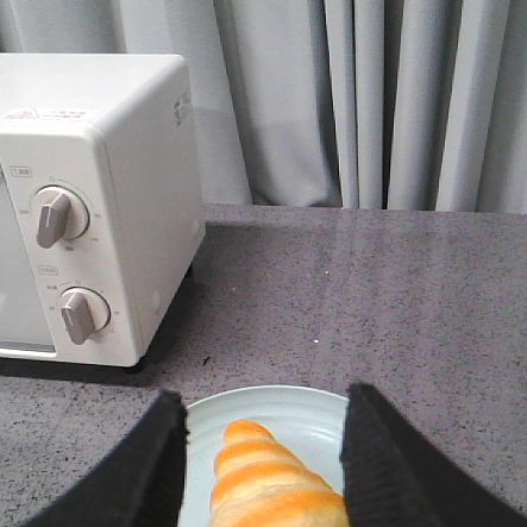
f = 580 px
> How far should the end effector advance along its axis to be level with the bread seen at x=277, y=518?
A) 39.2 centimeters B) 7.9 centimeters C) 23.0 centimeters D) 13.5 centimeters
D
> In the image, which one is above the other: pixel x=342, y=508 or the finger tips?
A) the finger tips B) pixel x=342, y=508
A
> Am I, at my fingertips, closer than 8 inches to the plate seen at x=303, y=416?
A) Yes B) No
B
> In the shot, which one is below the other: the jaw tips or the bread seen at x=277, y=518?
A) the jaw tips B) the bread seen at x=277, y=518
B
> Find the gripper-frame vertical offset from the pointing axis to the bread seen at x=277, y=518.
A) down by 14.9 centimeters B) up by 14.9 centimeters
A
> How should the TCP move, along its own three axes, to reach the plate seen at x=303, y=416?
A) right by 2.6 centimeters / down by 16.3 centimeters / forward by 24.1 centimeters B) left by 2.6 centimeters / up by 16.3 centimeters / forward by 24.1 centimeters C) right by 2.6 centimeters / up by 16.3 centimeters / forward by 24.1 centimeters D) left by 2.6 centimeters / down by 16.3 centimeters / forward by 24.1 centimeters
A
